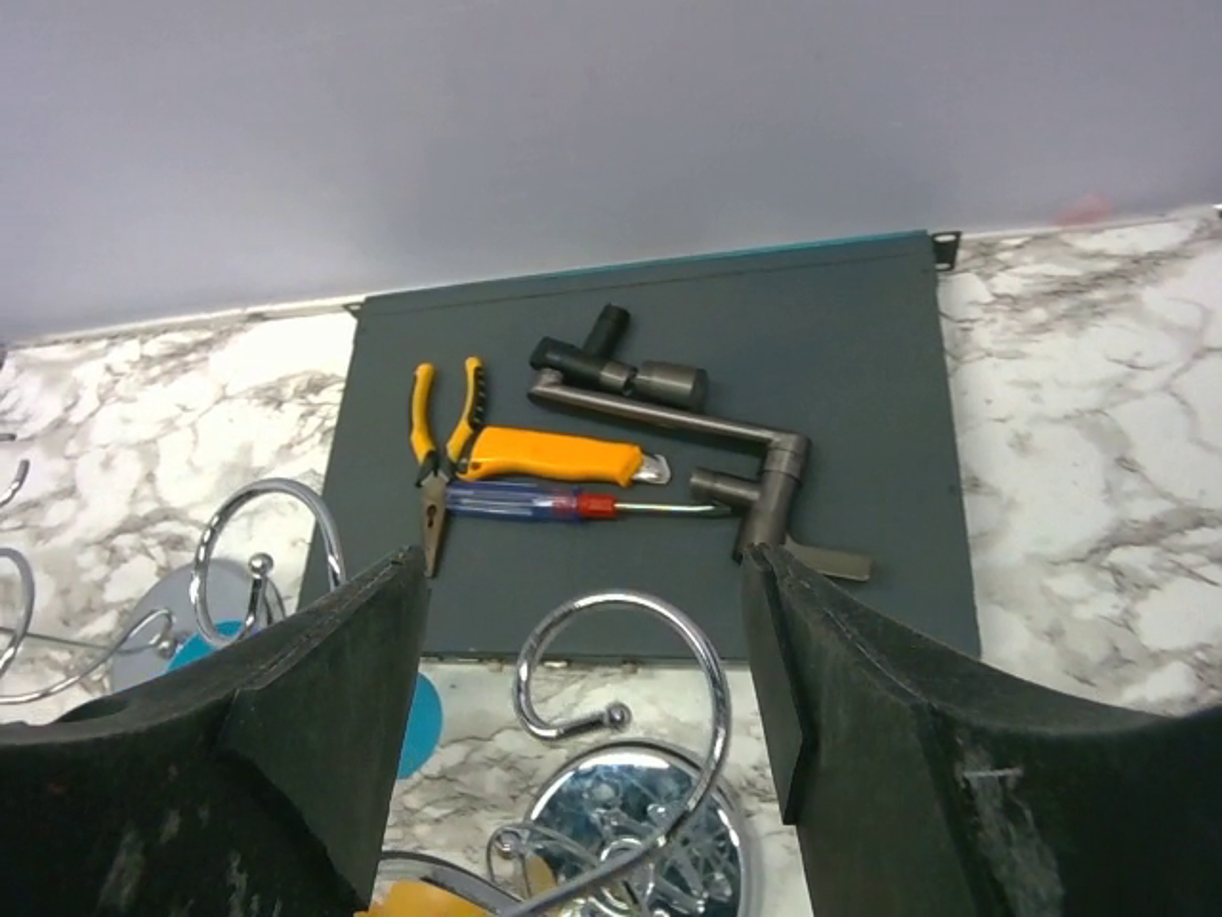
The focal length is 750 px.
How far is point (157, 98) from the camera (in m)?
0.49
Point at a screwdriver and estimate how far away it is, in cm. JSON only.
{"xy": [489, 497], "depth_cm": 50.0}
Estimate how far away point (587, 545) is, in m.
0.49
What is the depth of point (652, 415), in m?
0.48
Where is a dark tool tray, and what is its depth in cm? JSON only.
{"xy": [816, 339], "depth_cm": 49.9}
